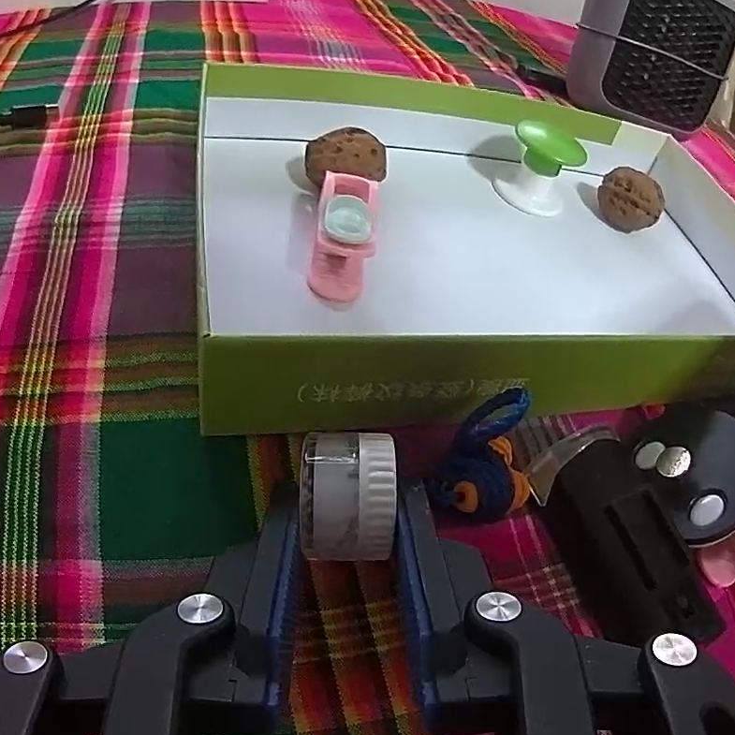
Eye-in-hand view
Q: Would pulling the grey fan heater to the left bring it closer to the centre of the photo?
A: yes
Q: If this photo were flipped left to right, would the grey fan heater appear to the left or right of the pink clip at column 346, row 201?
A: left
Q: If they were exactly equal in size, which would fill less of the frame: the grey fan heater or the pink clip?
A: the grey fan heater
Q: If both were identical tools, which would look larger to this wrist camera, the grey fan heater or the pink clip?
A: the pink clip
